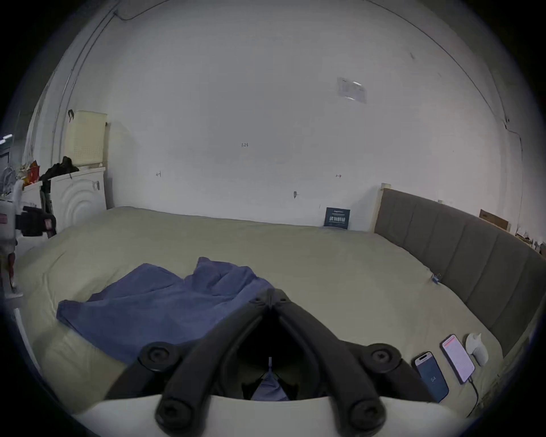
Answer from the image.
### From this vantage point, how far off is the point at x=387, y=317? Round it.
12 inches

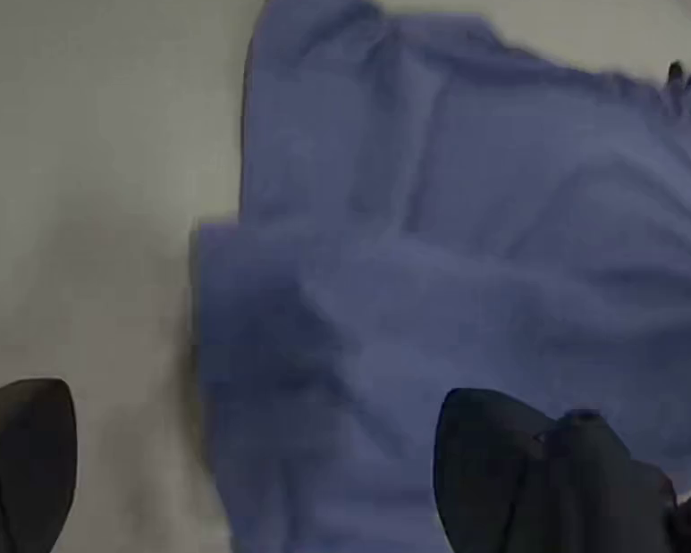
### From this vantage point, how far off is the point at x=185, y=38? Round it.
11 inches

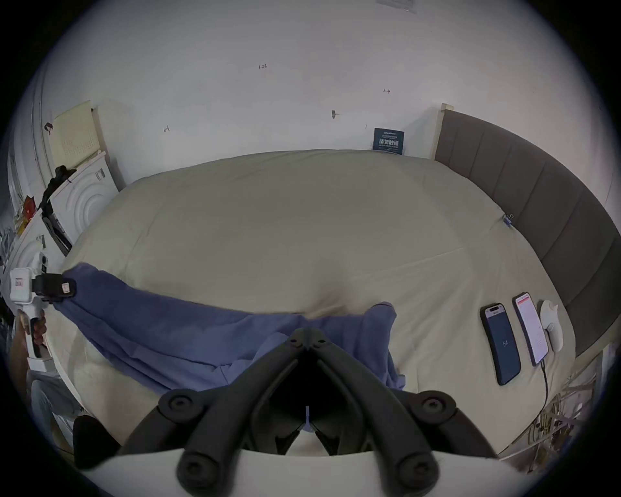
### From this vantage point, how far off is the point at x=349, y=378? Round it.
2 inches

